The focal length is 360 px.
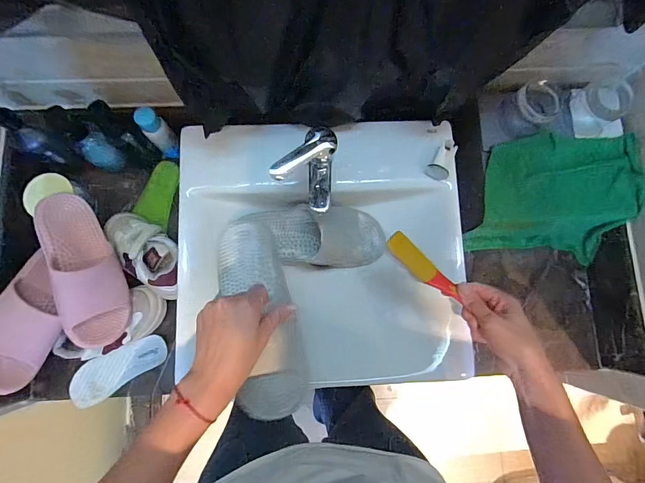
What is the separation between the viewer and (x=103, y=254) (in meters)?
0.585

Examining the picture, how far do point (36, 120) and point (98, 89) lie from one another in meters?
0.107

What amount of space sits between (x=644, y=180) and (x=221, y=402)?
2.284 ft

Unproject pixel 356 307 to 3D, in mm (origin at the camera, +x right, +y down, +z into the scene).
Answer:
(59, 115, 631)

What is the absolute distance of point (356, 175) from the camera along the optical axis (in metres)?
0.611

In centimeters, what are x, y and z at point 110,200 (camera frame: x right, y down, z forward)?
(-40.1, -7.7, 68.8)

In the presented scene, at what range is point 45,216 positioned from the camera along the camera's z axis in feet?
1.816

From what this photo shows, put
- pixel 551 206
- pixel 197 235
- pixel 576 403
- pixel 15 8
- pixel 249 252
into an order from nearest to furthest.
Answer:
pixel 15 8 < pixel 249 252 < pixel 197 235 < pixel 551 206 < pixel 576 403

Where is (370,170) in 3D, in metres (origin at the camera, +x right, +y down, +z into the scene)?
(0.080, -0.118, 0.609)

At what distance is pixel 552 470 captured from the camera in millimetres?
359

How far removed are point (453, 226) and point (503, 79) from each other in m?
0.226

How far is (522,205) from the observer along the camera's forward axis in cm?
64.4

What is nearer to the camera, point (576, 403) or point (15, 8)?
point (15, 8)

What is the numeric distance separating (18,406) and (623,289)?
3.343 feet

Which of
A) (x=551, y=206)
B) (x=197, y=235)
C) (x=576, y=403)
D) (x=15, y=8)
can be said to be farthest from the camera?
(x=576, y=403)

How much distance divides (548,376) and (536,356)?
0.068 ft

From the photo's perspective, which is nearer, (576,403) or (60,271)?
(60,271)

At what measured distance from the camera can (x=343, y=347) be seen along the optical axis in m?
0.629

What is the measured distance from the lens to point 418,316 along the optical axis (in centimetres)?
58.0

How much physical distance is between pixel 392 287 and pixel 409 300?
36 mm

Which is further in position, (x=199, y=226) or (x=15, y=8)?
(x=199, y=226)

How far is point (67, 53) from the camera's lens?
21.20 inches

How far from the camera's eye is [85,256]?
0.568m
